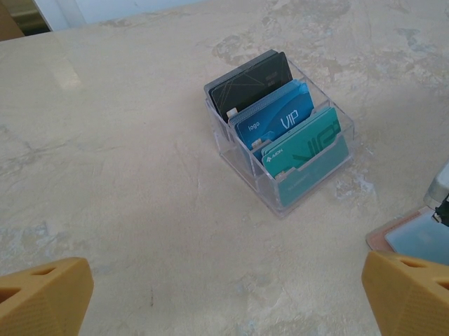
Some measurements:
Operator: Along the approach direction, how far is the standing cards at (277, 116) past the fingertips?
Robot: 0.181 m.
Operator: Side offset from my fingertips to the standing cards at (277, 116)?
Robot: Right by 0.050 m.
